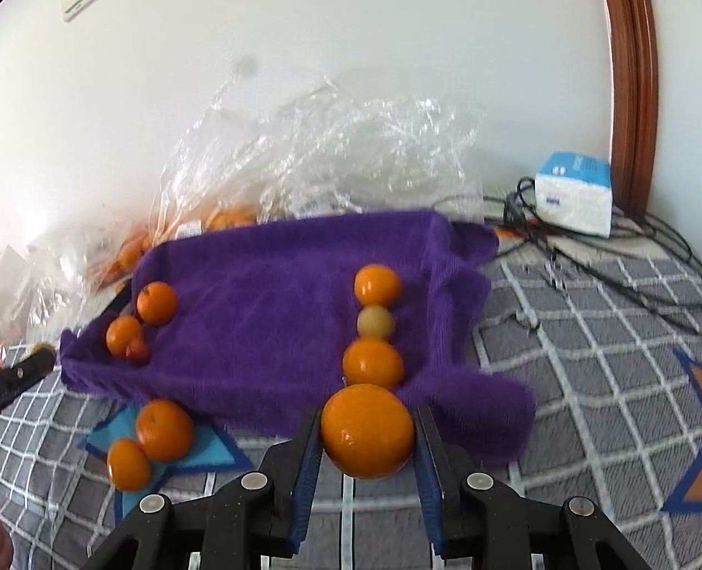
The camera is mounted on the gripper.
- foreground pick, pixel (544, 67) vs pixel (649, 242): Pixel (649, 242).
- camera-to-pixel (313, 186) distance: 38.1cm.
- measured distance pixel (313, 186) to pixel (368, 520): 33.8cm.
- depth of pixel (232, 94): 40.4cm.
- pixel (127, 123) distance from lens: 41.6cm.
